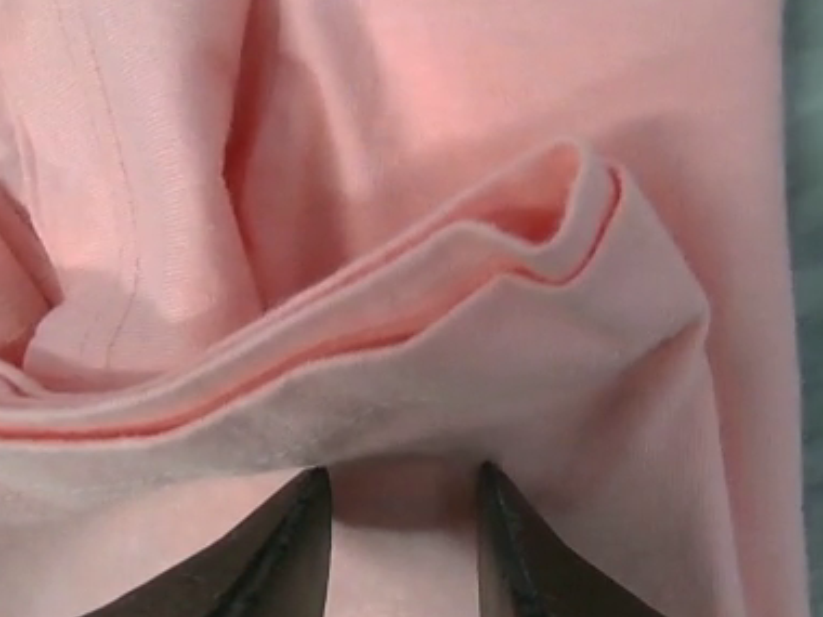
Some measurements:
1. In order to align with the pink cloth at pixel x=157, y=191, should the arm translate left or right? Format: JSON
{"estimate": "left"}
2. how far do I still have to push forward to be even with the pink cloth
Give it in cm. Roughly is fine. Format: JSON
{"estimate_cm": 3}
